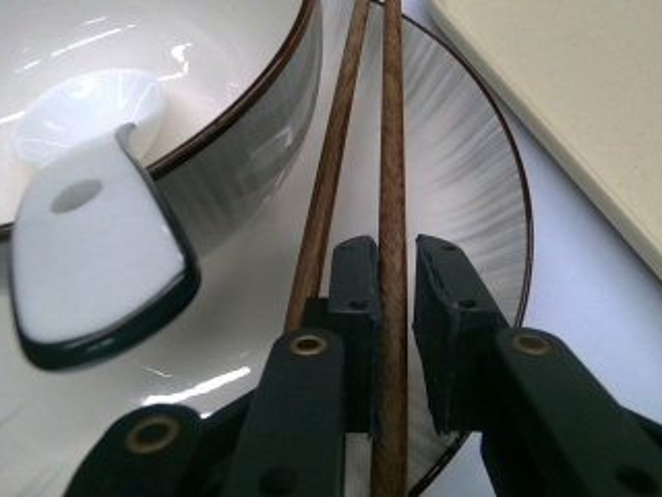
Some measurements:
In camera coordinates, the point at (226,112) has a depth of 73 mm.
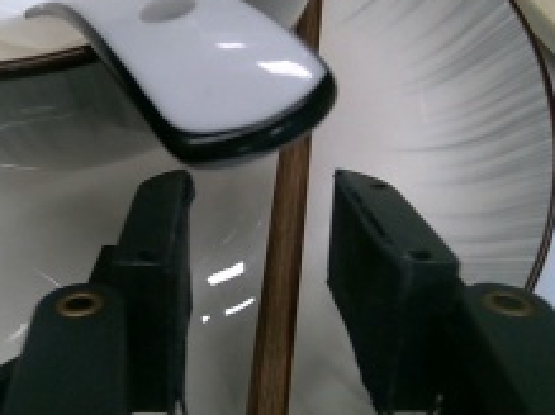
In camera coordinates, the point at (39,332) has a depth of 61 mm.
